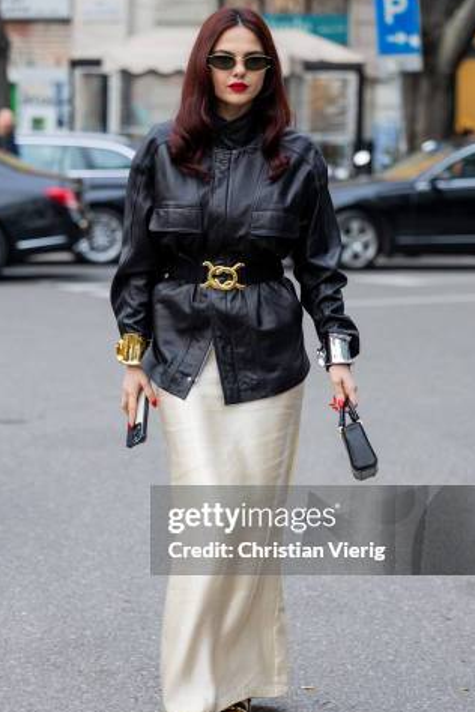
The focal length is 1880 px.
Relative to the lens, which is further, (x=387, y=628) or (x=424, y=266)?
(x=424, y=266)

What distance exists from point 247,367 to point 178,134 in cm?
58

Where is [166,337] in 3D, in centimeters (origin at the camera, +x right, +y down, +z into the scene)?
(-17, -5, 458)

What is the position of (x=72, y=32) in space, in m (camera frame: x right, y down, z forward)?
(-2.75, -5.42, 31.49)

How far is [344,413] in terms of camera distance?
459 cm

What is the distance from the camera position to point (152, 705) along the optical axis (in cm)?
486

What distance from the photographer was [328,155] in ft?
99.6

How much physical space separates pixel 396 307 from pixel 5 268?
17.9 ft

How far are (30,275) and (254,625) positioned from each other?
50.8ft

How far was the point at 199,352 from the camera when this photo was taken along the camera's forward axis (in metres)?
4.51

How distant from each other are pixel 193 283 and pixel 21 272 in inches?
631

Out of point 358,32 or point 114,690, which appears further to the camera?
point 358,32

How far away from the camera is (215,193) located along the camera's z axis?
4461 mm

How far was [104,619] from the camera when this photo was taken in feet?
18.9

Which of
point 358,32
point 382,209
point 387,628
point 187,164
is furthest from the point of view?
point 358,32

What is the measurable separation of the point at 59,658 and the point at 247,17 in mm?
1935

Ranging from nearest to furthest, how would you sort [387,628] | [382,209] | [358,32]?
[387,628] < [382,209] < [358,32]

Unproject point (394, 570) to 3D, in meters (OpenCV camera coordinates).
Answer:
(0.53, 0.72, 6.36)

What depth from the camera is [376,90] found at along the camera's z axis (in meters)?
31.0

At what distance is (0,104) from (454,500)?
58.6 ft

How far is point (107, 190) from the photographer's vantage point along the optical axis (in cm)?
2142

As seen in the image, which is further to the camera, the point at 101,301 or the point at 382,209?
the point at 382,209

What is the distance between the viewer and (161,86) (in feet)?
100
